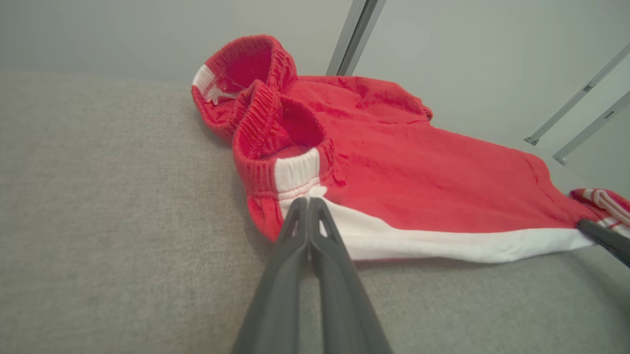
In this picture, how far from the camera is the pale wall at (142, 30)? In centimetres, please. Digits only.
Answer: 39.4
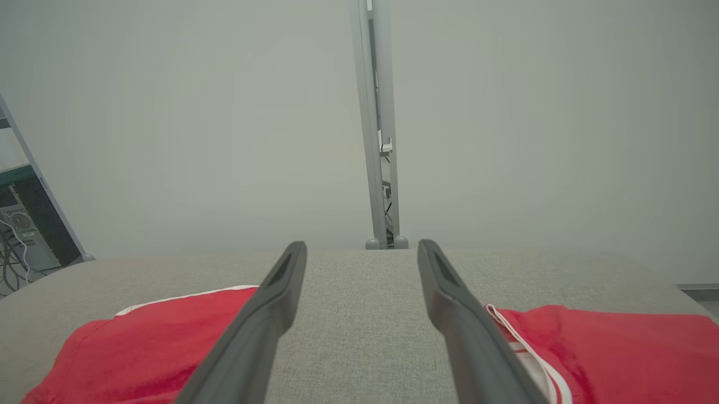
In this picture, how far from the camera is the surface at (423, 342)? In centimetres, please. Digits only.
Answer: 26.5
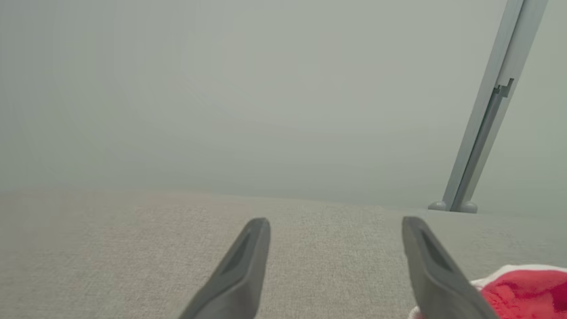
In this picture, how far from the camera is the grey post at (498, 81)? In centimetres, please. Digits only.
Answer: 58.2
